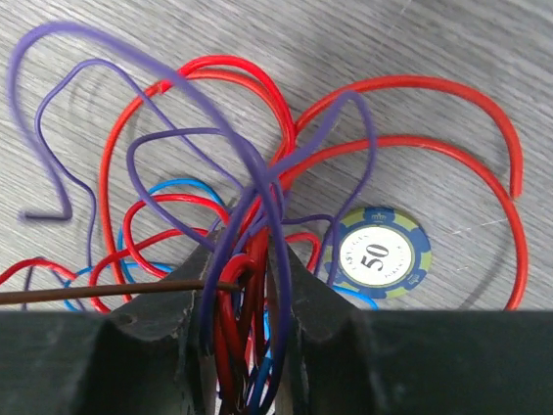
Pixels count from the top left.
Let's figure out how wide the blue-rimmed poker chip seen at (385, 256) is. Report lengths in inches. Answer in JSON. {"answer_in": 1.4}
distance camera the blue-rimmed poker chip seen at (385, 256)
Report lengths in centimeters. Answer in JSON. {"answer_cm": 16.1}
